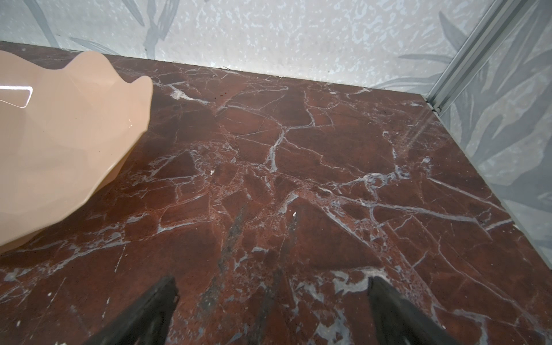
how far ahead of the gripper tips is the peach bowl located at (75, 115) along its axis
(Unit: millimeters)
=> about 170 mm
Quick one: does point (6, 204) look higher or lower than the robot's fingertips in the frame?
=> higher
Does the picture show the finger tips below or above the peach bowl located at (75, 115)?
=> below
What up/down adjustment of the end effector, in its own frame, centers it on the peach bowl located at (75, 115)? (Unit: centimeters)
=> up: 4.2 cm
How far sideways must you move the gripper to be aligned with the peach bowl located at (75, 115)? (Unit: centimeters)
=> left: 23.3 cm
